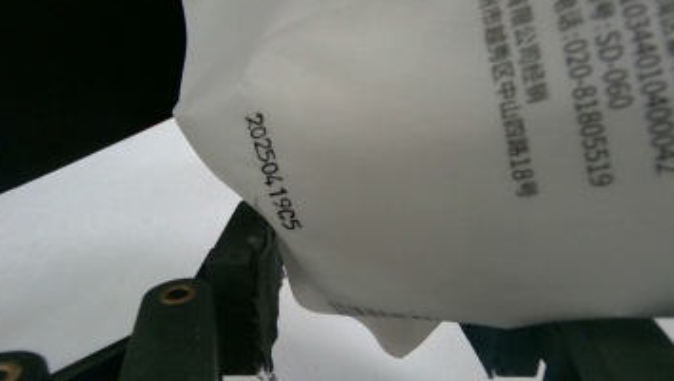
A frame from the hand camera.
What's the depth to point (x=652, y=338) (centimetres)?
6.0 cm.
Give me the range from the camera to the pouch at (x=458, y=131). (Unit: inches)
2.2 in.
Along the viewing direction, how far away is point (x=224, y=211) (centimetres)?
27.2 cm.
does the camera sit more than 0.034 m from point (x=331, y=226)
Yes.
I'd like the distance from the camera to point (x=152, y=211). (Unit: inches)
11.1 in.
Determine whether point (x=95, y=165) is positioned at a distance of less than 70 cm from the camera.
Yes.
